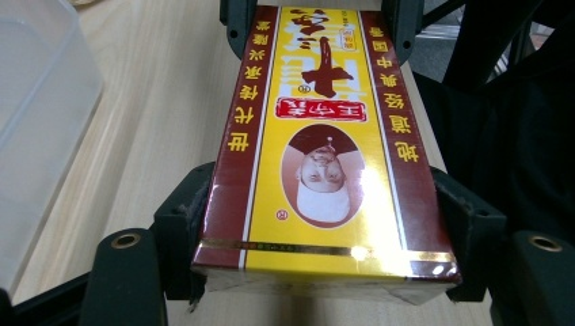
[request] Estimate depth: pixel (486,68). A rough figure will do.
[reply] 430 mm
[request] What's the camera's distance to pixel (559,192)? A rough figure will do.
[reply] 233 mm
[request] Compute the depth of pixel (528,75) in camera coordinates. A rough figure will do.
[reply] 302 mm
[request] Is it pixel (360,141) or pixel (383,34) that's farther from the camera?
[reply] Pixel (383,34)
[request] camera to the box at (322,156) distance pls
A rough figure will do.
[reply] 80 mm
[request] i need the depth for pixel (238,171)
A rough figure will do.
[reply] 75 mm
[request] how far away is pixel (360,141) from the box at (322,156)
A rough figure will do.
[reply] 12 mm
[request] Let me know the depth of pixel (354,231). A rough figure will do.
[reply] 67 mm
